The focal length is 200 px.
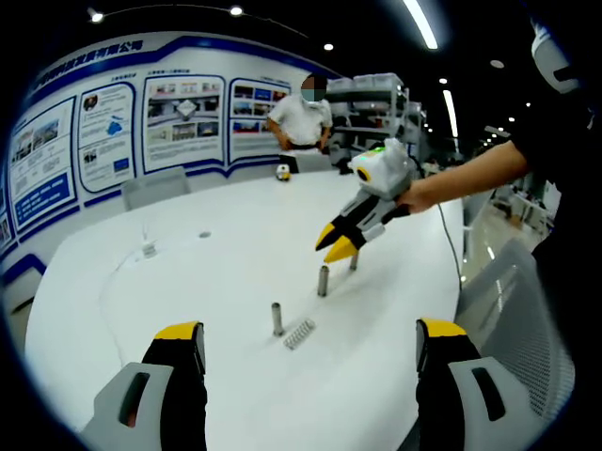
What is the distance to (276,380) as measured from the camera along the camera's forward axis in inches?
7.23

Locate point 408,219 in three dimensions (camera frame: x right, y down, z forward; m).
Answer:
(0.383, -0.039, 0.680)

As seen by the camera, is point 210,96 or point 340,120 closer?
point 210,96

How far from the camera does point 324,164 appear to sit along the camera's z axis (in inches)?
69.17

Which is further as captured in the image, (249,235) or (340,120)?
(340,120)

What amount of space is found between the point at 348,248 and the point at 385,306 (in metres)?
0.127

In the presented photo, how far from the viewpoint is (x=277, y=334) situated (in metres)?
0.245

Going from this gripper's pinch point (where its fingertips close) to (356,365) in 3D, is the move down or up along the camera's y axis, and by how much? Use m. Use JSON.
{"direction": "down", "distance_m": 0.113}

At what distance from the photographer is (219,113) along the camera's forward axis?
1.843 metres

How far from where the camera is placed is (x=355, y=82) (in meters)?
2.123

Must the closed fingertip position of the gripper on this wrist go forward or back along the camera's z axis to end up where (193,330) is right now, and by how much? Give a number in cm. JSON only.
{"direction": "back", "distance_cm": 3.2}

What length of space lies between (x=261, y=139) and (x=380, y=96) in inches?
68.65

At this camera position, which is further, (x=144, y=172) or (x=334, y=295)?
(x=144, y=172)

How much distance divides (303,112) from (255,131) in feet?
3.445

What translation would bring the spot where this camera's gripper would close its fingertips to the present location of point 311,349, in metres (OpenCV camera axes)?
(0.003, 0.098, 0.113)

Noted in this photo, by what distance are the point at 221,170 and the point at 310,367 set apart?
2.380m

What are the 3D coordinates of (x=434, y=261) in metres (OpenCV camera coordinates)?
(0.316, 0.079, 0.418)

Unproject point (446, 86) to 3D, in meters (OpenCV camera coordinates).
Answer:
(3.006, -3.081, 2.637)

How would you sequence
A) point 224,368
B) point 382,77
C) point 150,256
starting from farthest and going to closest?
point 382,77 → point 150,256 → point 224,368

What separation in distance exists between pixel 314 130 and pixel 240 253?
153.0 centimetres

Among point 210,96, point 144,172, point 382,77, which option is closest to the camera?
point 144,172

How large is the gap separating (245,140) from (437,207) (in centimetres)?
223.4

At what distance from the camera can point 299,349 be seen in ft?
0.749

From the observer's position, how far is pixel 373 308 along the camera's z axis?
296 millimetres

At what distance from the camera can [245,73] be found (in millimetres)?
1818

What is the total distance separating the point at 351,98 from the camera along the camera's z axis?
2498mm

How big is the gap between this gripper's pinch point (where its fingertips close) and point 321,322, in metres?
0.176
